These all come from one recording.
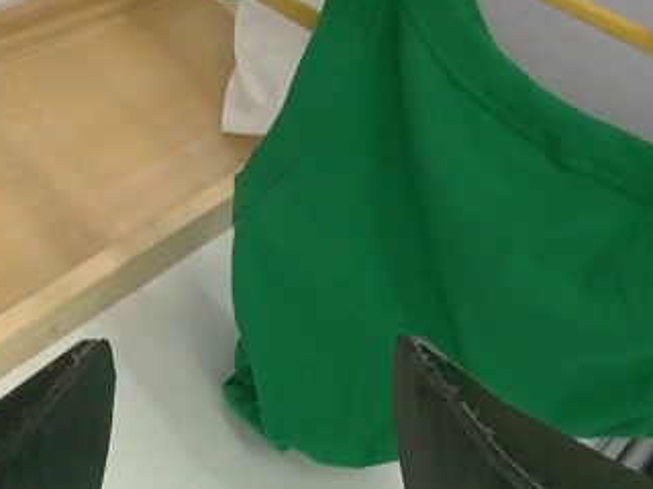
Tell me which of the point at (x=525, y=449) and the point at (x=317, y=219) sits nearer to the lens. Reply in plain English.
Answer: That's the point at (x=525, y=449).
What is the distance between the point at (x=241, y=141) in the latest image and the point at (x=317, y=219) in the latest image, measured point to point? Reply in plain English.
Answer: approx 10.0 inches
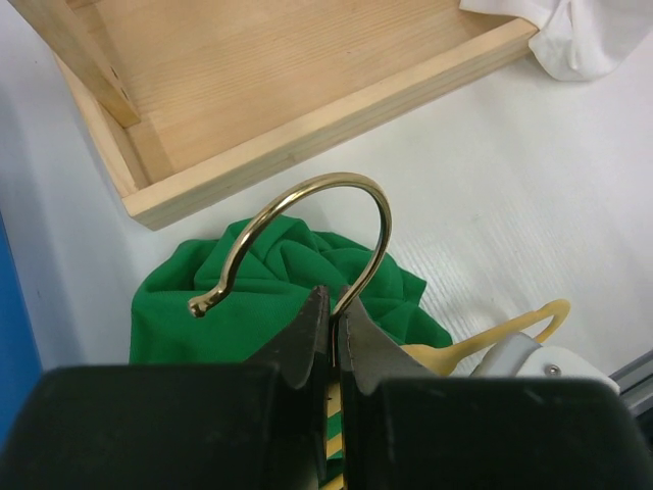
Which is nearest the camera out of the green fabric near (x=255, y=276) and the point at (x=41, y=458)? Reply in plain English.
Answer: The point at (x=41, y=458), it seems.
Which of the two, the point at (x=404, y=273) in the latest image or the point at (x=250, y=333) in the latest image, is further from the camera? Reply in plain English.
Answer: Looks like the point at (x=404, y=273) in the latest image.
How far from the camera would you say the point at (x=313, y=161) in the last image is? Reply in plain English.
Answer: The point at (x=313, y=161) in the last image sits about 14.0 inches away.
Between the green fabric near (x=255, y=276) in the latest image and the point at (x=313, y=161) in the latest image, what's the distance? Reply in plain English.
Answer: 5.1 inches or so.
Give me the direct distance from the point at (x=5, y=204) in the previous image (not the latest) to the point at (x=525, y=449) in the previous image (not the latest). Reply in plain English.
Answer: Close to 20.3 inches.
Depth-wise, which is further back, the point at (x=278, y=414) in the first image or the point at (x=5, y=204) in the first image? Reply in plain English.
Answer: That's the point at (x=5, y=204) in the first image.
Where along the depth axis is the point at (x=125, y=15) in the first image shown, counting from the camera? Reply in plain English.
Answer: Roughly 27.0 inches.
